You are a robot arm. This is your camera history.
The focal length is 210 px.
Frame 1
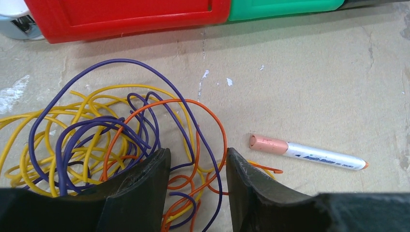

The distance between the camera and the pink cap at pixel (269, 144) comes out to 16.9 centimeters.
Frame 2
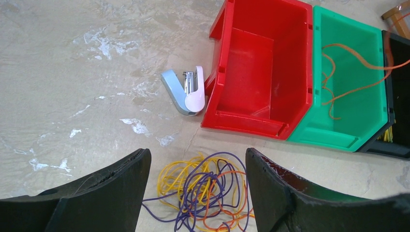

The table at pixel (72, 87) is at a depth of 25.0 centimeters.
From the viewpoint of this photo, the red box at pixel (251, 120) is 26.0 centimeters away.
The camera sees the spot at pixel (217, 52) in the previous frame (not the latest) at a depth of 18.1 centimeters.
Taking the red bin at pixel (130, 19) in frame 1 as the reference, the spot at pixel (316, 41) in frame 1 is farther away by 8.9 centimeters.
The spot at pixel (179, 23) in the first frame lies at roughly 14.4 centimeters from the camera.
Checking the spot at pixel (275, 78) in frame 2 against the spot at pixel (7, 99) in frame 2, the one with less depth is the spot at pixel (7, 99) in frame 2.
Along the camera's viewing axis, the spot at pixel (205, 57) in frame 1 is 17.7 centimeters out.
